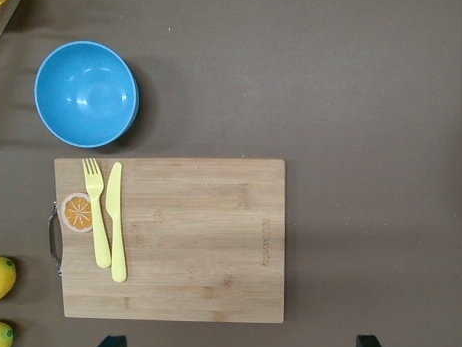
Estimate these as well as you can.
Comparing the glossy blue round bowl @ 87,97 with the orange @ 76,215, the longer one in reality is the glossy blue round bowl.
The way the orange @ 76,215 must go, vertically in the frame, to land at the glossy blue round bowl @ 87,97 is up.
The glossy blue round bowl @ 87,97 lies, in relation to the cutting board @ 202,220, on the left side of it in the image.
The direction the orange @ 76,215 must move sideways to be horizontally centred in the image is right.
